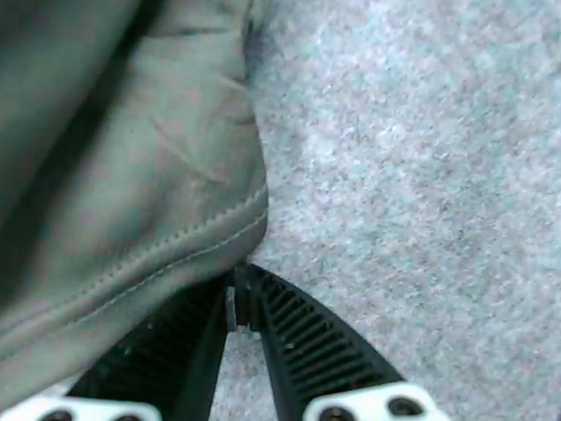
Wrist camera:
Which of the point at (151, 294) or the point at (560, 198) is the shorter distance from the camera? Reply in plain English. The point at (151, 294) is the nearer one.
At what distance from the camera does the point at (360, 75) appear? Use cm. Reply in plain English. It's about 10.9cm away.
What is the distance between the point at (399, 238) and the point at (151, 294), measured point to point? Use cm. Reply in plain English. My estimate is 6.8cm.
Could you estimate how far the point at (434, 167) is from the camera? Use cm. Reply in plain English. 11.9cm, roughly.
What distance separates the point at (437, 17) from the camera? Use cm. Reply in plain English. 10.8cm from the camera.
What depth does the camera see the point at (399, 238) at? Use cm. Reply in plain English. The camera is 12.3cm from the point at (399, 238).
